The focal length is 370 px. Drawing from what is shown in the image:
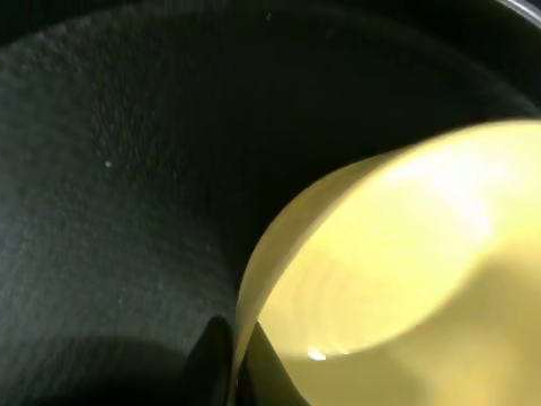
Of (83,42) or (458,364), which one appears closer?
(83,42)

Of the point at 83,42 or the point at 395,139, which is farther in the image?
the point at 395,139

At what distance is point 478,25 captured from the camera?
0.120 metres

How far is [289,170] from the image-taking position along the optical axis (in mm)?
123

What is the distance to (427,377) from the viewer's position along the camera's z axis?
0.440 ft

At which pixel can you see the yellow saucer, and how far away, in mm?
(416, 259), 129 mm

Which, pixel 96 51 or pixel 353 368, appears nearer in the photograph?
pixel 96 51

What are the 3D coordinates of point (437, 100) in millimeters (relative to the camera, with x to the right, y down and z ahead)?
(55, -34, 128)

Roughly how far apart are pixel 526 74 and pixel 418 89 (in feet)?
0.116

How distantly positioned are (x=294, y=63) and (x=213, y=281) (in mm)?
77

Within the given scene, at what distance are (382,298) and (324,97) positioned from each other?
0.071 meters

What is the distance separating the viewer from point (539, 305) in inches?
4.94

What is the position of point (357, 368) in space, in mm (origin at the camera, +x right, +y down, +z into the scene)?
(30, 58, 131)

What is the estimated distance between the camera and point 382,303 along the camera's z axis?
5.16 inches

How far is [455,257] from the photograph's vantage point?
13.1cm

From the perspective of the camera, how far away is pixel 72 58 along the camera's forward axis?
0.103 metres

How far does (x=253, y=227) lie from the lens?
12.4cm
